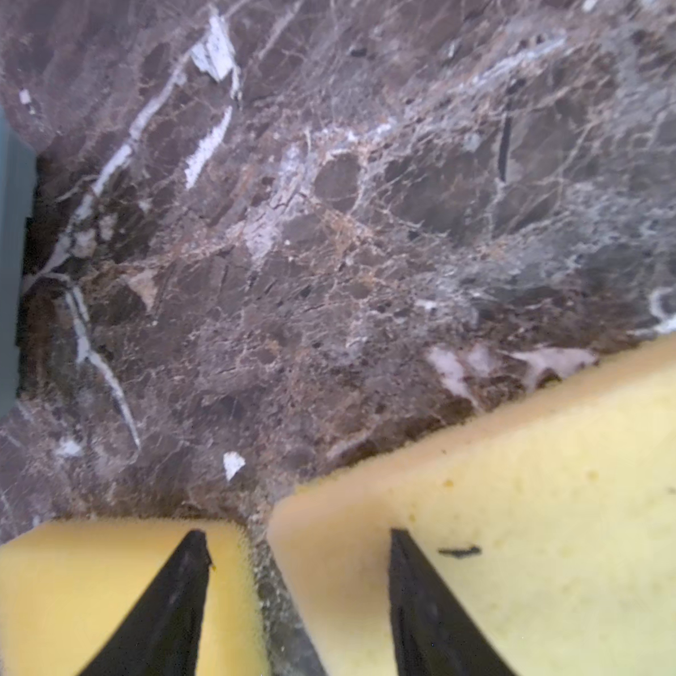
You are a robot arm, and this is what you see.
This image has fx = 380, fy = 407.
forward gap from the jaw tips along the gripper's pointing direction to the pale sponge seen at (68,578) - 2.5 cm.
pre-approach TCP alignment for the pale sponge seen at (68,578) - Left by 8.3 cm, down by 4.9 cm.
